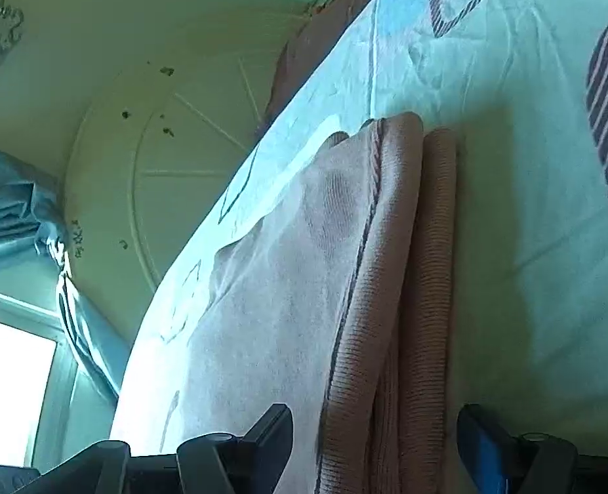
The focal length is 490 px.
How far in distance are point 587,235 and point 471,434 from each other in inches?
2.62

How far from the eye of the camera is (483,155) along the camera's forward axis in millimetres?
183

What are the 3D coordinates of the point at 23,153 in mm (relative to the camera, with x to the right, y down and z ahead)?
(-900, -313, 1365)

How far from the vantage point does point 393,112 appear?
270 mm

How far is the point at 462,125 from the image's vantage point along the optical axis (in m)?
0.203

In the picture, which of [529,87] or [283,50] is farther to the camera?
[283,50]

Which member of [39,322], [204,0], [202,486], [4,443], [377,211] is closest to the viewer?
[202,486]

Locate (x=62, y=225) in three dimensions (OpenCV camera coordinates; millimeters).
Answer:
(-681, -74, 1262)

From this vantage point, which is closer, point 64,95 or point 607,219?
point 607,219

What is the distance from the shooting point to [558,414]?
0.112 m

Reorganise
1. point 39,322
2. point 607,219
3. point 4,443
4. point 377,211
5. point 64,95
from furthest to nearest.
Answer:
point 64,95 → point 39,322 → point 4,443 → point 377,211 → point 607,219

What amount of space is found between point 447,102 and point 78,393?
1277mm

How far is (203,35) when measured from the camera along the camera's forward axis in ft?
6.198

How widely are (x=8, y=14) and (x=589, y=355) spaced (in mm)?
1950

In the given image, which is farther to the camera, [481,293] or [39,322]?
[39,322]

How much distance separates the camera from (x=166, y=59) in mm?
1730

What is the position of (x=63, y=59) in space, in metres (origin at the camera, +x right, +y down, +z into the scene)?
(-0.903, -0.702, 1.564)

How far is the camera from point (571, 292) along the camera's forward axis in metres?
0.123

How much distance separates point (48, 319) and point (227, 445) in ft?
4.507

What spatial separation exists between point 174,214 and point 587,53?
141.6 cm

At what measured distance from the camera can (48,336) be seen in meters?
1.249

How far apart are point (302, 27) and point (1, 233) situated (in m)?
1.583

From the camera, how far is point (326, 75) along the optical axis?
16.80 inches
